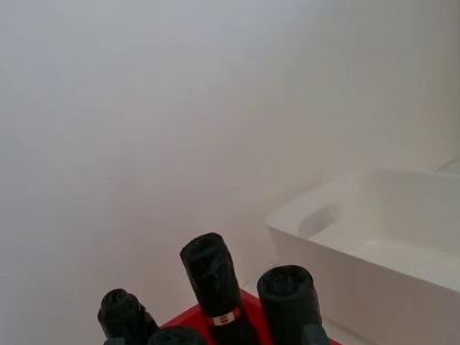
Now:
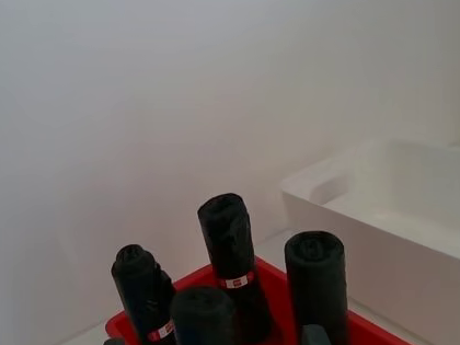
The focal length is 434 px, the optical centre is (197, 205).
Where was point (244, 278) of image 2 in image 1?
[231, 315]
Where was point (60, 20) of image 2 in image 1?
[44, 83]
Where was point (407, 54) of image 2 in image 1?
[385, 83]
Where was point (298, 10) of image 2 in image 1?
[272, 53]
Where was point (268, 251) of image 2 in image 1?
hidden
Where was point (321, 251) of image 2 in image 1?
[291, 285]
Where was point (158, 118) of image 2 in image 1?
[143, 165]
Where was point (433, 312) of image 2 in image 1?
[418, 338]
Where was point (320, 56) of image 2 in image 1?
[298, 93]
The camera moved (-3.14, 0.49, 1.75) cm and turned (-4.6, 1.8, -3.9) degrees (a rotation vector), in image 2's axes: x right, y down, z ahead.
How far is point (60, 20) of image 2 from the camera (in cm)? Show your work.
Same point in image 1: (44, 83)
Lens distortion: small
With the camera's turn undone = (44, 83) rotated by (4.6, -1.8, 3.9) degrees = (34, 32)
Parallax in x = 34 − 60 = -26 px
Pixels from centre = 34 − 197 = -163 px
Depth = (focal length × move right − pixels from centre × move ahead) ÷ parallax = (434 × (-3.14) − (-163) × 1.75) ÷ (-26) = (-1362.76 − (-285.25)) ÷ (-26) = -1077.51 ÷ (-26) = 41.4 cm
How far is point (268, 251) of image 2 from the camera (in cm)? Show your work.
Same point in image 1: hidden, so can't triangulate
Depth ≈ 60.3 cm
